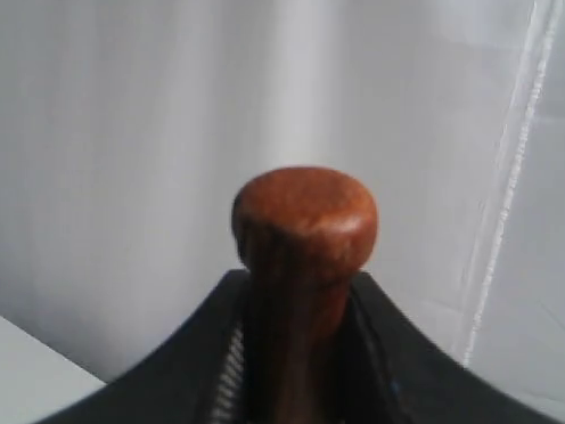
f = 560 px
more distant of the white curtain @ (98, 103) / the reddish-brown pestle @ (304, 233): the white curtain
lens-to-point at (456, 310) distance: 0.537m
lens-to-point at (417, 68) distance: 0.518m
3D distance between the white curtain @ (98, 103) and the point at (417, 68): 0.456m
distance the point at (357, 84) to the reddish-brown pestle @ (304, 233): 0.485m
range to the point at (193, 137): 0.680m
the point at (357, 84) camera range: 0.551m
